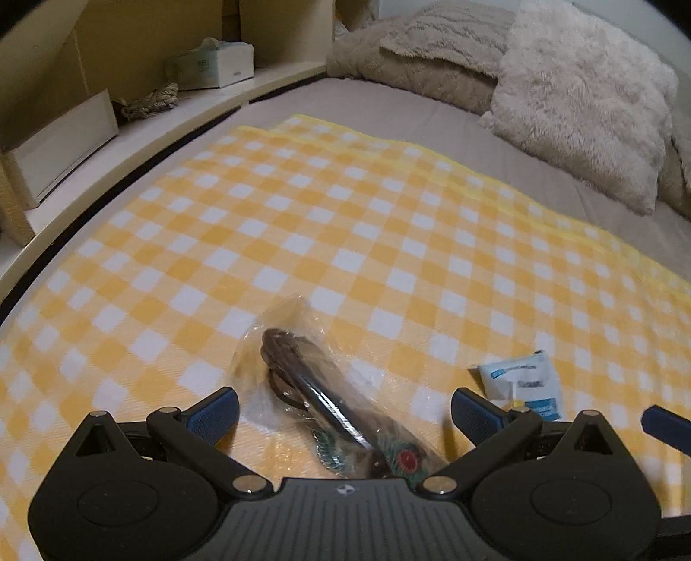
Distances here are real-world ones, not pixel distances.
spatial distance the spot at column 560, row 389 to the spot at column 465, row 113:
549 millimeters
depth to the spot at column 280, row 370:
135 millimeters
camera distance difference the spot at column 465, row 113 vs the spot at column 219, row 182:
238 millimeters
